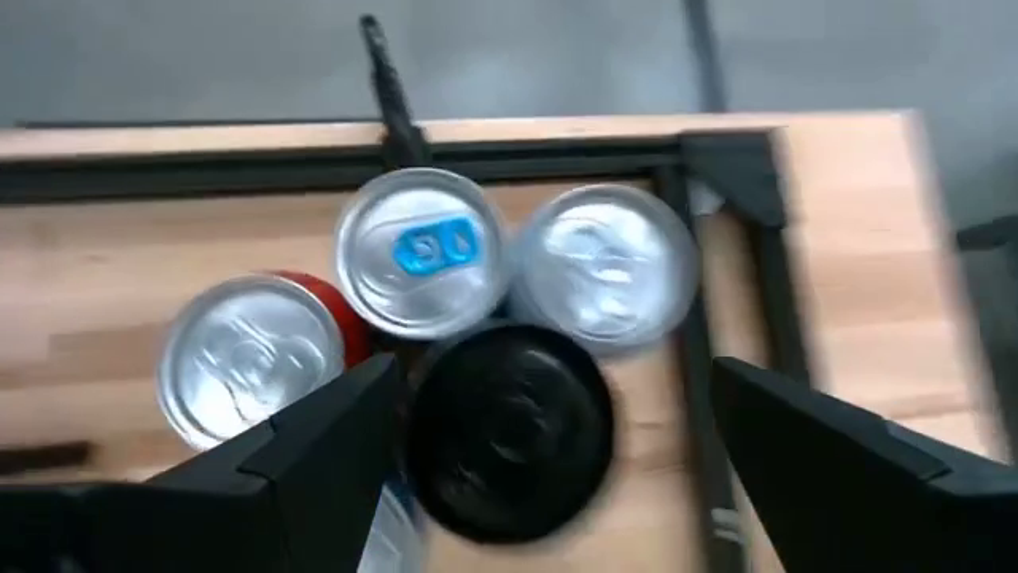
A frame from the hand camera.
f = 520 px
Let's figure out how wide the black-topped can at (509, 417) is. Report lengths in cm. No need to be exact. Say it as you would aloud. Five centimetres.
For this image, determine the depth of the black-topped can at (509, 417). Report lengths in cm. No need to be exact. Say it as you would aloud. Thirteen centimetres.
